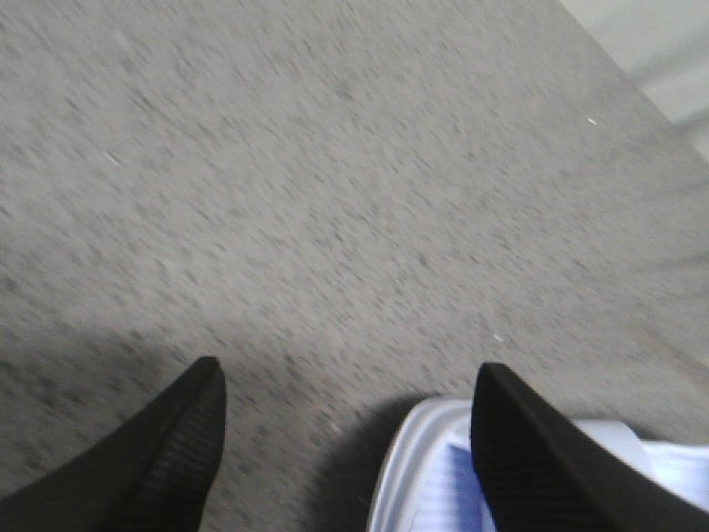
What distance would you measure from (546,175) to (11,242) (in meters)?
0.30

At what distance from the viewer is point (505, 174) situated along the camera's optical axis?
12.63 inches

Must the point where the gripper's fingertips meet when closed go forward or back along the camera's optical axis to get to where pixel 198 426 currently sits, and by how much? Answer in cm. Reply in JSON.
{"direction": "back", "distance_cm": 2.5}

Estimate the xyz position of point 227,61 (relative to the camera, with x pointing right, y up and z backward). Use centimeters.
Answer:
(-4.9, 7.0, -20.9)

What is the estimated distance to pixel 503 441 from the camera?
0.10 meters

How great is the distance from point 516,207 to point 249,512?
0.729 feet

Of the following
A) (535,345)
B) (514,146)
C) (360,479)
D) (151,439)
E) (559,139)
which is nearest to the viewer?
(151,439)

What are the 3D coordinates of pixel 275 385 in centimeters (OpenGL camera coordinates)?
(-2.7, -4.7, -18.4)

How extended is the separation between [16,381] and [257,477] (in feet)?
0.24

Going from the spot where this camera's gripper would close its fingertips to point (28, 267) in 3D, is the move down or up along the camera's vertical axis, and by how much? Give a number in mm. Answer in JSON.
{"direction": "up", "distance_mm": 27}

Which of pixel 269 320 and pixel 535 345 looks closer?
pixel 269 320

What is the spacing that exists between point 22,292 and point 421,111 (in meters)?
0.20

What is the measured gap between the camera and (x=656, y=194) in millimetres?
475

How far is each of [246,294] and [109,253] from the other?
0.150ft

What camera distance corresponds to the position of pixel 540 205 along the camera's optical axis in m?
0.34

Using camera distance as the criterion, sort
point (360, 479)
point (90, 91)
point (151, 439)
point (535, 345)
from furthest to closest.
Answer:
1. point (535, 345)
2. point (360, 479)
3. point (90, 91)
4. point (151, 439)

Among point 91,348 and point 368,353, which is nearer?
point 91,348

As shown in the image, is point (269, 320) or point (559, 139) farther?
point (559, 139)

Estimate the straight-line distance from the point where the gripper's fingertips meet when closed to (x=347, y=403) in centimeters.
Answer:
8.8

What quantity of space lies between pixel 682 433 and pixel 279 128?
1.123 ft

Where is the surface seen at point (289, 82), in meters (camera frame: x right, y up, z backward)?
(-0.027, 0.067, -0.228)

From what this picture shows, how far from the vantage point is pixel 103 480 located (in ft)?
0.23

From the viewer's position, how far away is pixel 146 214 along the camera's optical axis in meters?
0.17

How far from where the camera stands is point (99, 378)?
0.491 feet

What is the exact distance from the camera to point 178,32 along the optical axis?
19.9 centimetres

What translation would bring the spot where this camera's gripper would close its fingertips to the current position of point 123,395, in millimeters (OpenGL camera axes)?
(-64, -9, -36)

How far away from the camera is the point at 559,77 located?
414 millimetres
